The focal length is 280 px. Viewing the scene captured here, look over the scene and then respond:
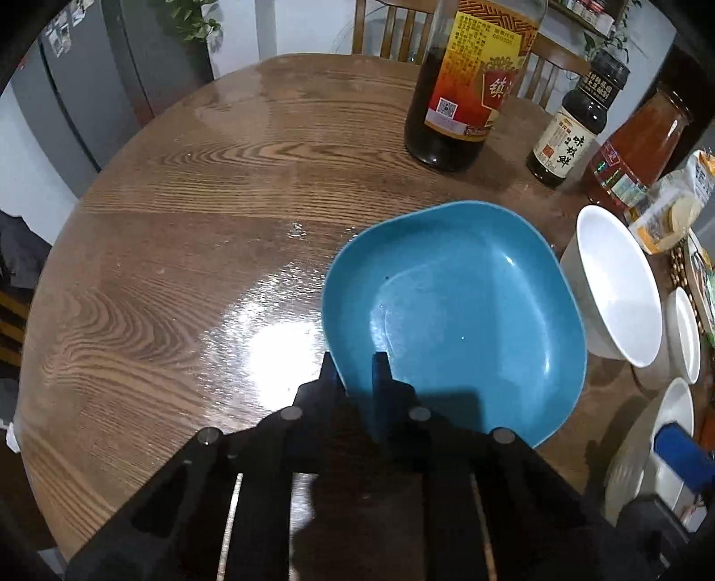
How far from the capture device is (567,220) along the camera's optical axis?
0.622 ft

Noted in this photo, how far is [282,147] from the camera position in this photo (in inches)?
7.29

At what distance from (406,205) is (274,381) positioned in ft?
0.432

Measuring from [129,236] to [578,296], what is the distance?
11.60 inches

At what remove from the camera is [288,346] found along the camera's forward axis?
12.9 cm

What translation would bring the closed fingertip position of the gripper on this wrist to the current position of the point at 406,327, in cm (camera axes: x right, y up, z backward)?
(2.4, 1.8, -0.2)

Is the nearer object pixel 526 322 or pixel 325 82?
pixel 526 322

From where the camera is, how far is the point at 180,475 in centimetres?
4.7

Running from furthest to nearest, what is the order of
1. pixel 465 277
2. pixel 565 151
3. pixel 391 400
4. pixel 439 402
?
pixel 565 151, pixel 465 277, pixel 439 402, pixel 391 400

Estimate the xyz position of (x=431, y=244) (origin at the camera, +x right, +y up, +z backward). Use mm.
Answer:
(39, 26, -142)

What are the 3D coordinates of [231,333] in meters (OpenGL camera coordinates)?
(-0.065, -0.021, -0.128)

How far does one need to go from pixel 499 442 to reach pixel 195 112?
0.351 m

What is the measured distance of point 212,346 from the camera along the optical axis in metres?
0.124

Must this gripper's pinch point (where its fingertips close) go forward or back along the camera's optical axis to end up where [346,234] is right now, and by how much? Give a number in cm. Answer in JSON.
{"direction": "forward", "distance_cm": 2.7}

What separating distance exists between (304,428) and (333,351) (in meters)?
0.043

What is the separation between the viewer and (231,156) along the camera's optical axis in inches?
7.05

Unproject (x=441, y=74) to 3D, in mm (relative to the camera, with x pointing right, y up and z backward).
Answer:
(48, 127, -118)

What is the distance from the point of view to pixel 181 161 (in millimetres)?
175

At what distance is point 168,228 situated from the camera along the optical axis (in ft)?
0.489

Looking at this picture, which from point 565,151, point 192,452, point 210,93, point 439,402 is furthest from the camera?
point 210,93

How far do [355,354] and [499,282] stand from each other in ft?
0.291

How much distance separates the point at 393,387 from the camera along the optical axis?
92mm

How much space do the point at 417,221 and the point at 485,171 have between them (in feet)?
0.384

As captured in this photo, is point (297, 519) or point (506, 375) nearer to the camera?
point (297, 519)

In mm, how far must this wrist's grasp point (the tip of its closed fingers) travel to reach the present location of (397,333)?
24

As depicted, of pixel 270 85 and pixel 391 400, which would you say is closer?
pixel 391 400

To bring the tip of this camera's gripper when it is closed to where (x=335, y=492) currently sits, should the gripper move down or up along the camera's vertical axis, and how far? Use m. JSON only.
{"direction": "down", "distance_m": 0.058}
